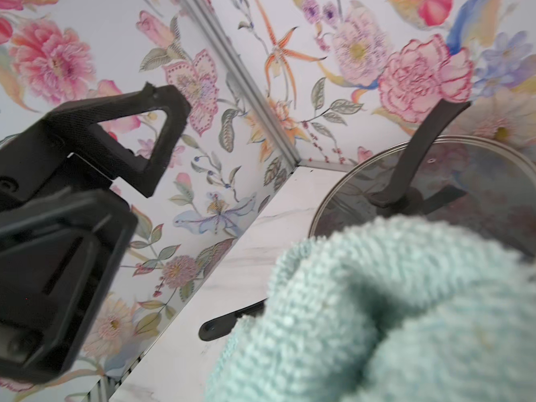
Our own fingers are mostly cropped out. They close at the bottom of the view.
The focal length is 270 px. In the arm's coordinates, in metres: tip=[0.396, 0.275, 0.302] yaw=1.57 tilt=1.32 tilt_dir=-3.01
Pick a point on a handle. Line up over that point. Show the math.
Handle: at (447, 110)
Going straight down, the gripper lands: below the image
Gap right in the image ~ 0.138 m
Gap up in the image ~ 0.292 m
Image right, in the arm's axes = (cos(yaw), sin(yaw)) = (cos(1.57), sin(1.57)) = (0.001, 1.000)
Image up, in the arm's axes = (-sin(yaw), cos(yaw)) = (-1.000, 0.001)
Move = gap right * image right + gap up * image up = 0.138 * (0.001, 1.000) + 0.292 * (-1.000, 0.001) = (-0.292, 0.138) m
Goal = tip + move = (0.396, 0.275) + (-0.292, 0.138) = (0.104, 0.413) m
Distance to move = sqrt((-0.292)**2 + 0.138**2) = 0.323 m
Already lined up (within 0.02 m)? 0.323 >= 0.02, so no
